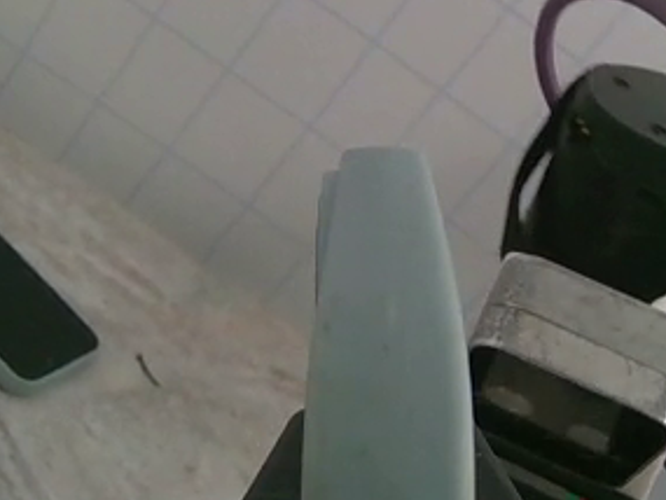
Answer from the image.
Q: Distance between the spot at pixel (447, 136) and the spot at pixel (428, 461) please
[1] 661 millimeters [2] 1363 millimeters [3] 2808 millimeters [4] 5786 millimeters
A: 1
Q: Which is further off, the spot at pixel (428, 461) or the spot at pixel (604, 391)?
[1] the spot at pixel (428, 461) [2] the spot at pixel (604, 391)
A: 2
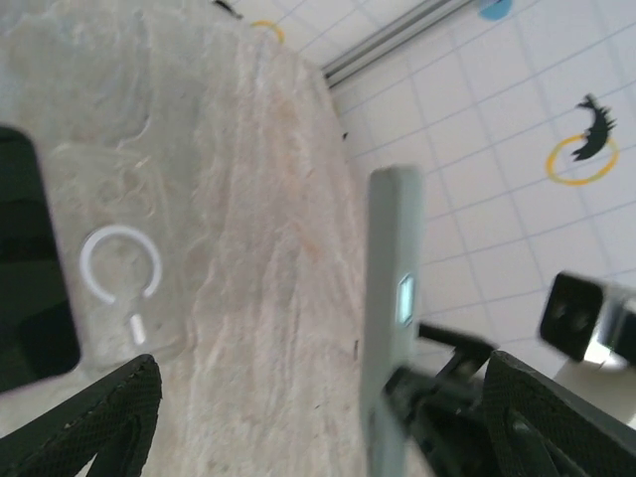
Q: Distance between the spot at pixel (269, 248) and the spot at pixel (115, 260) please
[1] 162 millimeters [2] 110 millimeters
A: 1
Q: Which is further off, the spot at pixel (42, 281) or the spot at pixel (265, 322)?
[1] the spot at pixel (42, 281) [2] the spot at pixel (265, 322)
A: 2
